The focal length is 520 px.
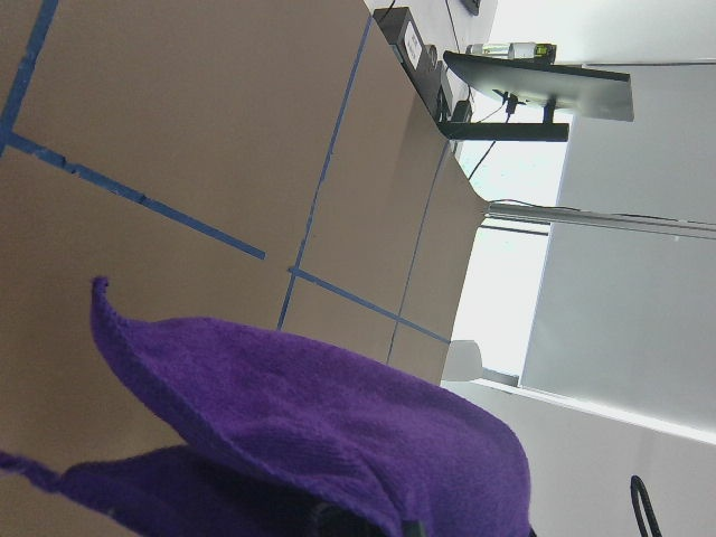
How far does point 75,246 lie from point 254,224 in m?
0.22

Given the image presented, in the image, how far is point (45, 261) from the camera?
1.335 ft

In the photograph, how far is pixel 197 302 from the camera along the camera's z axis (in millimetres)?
559

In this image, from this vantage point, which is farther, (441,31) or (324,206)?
(441,31)

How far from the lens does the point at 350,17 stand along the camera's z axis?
0.72m

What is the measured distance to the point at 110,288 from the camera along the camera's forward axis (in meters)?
0.46

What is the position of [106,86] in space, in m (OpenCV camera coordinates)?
(-0.207, -0.152, 0.428)

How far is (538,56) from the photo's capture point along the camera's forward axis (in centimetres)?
135.7

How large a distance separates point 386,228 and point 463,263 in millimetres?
515

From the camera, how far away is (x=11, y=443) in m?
0.41

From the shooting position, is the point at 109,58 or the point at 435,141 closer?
the point at 109,58

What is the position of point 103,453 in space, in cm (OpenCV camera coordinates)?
(-23.8, 17.0, 48.5)

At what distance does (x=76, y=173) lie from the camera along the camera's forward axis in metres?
0.42

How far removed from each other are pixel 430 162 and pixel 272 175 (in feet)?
1.70

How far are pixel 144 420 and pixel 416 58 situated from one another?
81.9 cm

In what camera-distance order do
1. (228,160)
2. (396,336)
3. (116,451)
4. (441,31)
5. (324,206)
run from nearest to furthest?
(116,451) → (228,160) → (324,206) → (396,336) → (441,31)

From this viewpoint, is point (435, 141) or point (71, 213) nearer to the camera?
point (71, 213)

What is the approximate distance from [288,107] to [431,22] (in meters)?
0.71

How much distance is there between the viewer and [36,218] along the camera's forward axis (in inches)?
15.58

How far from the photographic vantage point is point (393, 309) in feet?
3.40

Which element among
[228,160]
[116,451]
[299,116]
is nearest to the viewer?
[116,451]

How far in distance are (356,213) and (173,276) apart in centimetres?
37.4

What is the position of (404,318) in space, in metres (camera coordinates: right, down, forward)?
(0.096, 0.098, 1.092)
